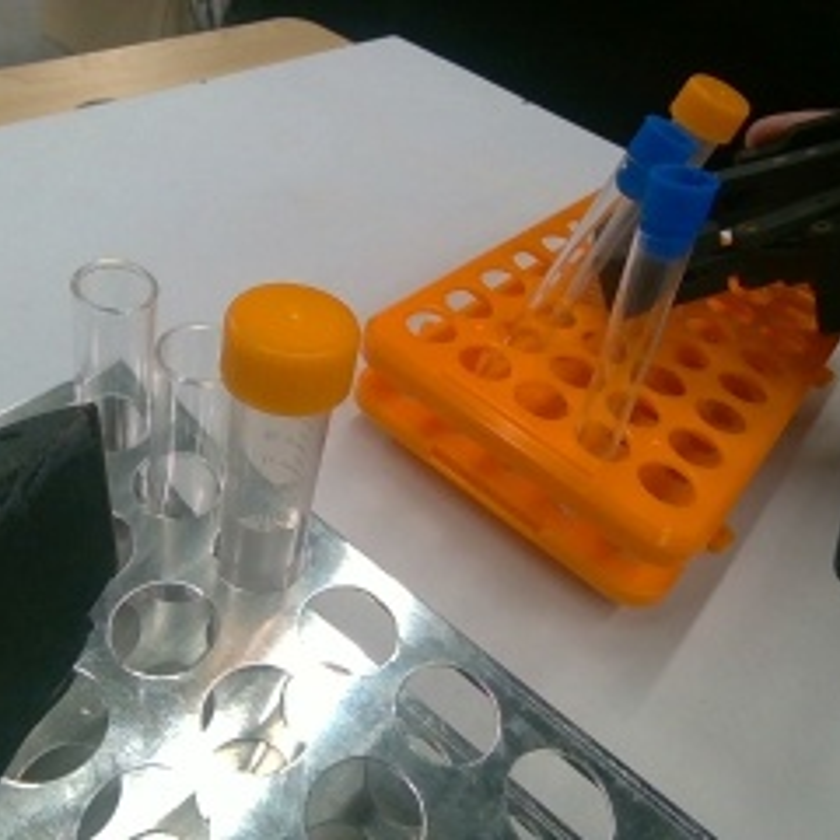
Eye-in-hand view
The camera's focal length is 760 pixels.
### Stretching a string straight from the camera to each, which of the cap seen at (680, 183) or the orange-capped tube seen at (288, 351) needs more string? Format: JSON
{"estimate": "the cap"}

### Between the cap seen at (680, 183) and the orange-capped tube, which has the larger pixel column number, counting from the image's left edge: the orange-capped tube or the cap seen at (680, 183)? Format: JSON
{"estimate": "the cap"}

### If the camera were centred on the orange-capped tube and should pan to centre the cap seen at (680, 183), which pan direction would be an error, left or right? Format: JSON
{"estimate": "left"}

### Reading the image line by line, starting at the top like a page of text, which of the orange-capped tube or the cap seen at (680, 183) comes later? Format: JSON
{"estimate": "the orange-capped tube"}

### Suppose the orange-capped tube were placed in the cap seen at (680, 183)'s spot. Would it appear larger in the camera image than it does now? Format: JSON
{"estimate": "no"}

